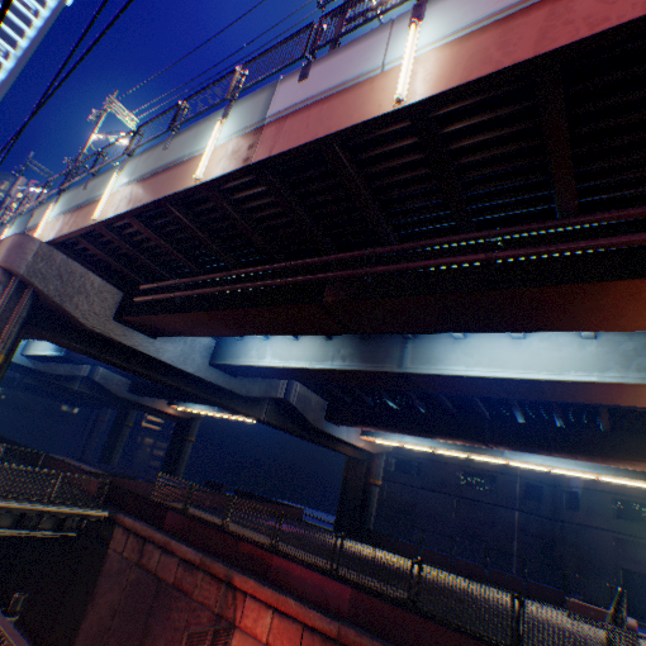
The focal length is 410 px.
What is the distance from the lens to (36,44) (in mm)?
48677

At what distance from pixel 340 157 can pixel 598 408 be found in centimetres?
1686

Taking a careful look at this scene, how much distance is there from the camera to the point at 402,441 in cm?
3071

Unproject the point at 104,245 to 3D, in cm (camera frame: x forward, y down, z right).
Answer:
(1427, -286, -801)

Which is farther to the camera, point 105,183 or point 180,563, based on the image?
point 180,563

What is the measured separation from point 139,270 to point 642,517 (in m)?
42.2

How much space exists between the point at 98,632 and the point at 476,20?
906 inches

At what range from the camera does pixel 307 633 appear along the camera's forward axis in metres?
11.9

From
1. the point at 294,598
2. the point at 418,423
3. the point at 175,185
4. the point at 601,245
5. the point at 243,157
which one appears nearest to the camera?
the point at 601,245

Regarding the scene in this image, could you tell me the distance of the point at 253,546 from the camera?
562 inches

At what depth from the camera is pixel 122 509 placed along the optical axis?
18723 millimetres

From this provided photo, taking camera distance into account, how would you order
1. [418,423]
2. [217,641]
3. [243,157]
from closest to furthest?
1. [243,157]
2. [217,641]
3. [418,423]

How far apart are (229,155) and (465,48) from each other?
515cm

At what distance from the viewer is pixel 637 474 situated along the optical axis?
23.2 m

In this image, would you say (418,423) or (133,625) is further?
(418,423)

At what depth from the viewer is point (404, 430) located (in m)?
25.5

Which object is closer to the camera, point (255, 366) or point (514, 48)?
point (514, 48)

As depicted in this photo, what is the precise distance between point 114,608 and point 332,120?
64.9 ft

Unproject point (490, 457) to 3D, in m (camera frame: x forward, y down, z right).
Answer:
(27.89, 8.95, 11.06)

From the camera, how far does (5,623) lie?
2.60m

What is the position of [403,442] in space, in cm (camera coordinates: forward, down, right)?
(3086, 891, 589)

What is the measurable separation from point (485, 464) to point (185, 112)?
136 ft

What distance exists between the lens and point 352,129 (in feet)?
23.2
